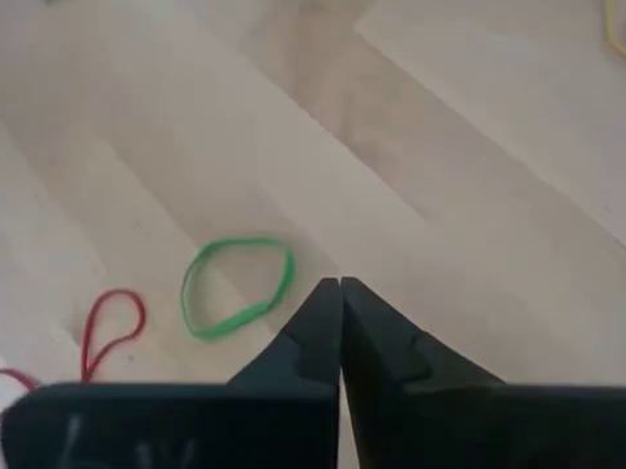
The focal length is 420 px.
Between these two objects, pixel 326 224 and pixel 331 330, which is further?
pixel 326 224

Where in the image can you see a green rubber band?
[236,287]

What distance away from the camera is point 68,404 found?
0.108ft

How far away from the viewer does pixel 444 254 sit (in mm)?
200

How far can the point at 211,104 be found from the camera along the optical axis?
239 millimetres

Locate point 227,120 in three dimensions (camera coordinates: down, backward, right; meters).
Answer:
(-0.064, -0.235, -0.048)

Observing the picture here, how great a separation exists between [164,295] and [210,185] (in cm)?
6.6

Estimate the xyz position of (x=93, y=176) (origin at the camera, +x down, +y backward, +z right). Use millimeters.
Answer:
(-36, -253, -134)

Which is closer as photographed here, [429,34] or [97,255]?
[429,34]

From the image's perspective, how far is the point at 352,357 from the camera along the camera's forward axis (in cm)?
8.7

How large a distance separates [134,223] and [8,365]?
0.121 meters

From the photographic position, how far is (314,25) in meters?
0.229

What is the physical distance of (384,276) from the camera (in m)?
0.205

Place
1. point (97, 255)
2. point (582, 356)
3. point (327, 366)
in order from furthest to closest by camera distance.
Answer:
point (97, 255)
point (582, 356)
point (327, 366)

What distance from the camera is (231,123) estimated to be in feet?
0.769

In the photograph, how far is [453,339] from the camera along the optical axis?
0.195 m

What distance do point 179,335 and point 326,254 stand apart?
0.092 m
